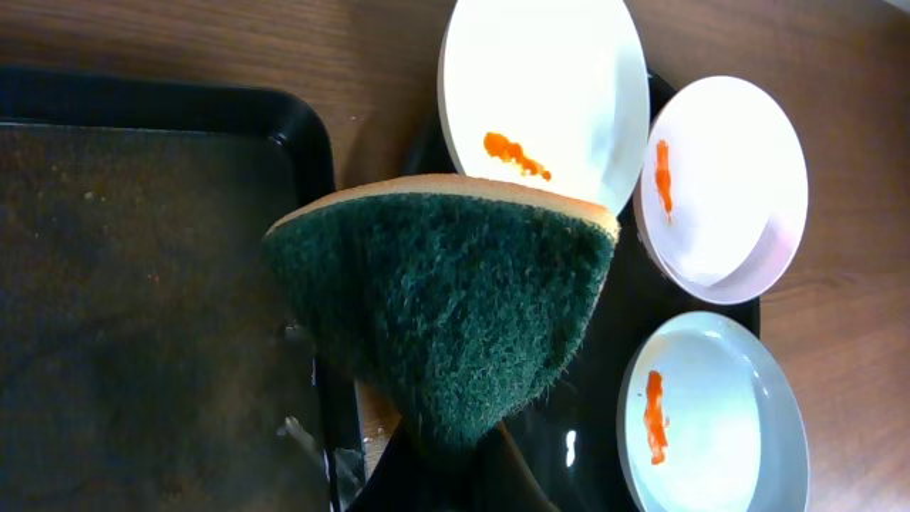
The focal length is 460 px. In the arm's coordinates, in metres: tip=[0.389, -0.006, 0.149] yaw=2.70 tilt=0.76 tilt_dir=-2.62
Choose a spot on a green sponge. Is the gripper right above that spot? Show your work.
Green sponge: pixel (441, 306)
Going straight down, the gripper lands at: (304, 361)
Offset right in the image ≈ -0.015 m, after correcting for the viewing angle (in raw pixels, the point is right of the landing spot)
Offset up in the image ≈ 0.022 m
Image right, in the arm's axes = (cos(yaw), sin(yaw)) = (cos(2.70), sin(2.70)) = (-0.904, 0.427)
Image up, in the arm's axes = (-sin(yaw), cos(yaw)) = (-0.427, -0.904)
Move = offset right × image right + offset up × image up = -0.015 × (-0.904, 0.427) + 0.022 × (-0.427, -0.904) = (0.004, -0.026) m
New position = tip + move = (0.389, -0.006) + (0.004, -0.026) = (0.393, -0.032) m
Distance to move = √(0.004² + (-0.026)²) = 0.026 m
Lined up (within 0.02 m)? 0.026 ≥ 0.02, so no
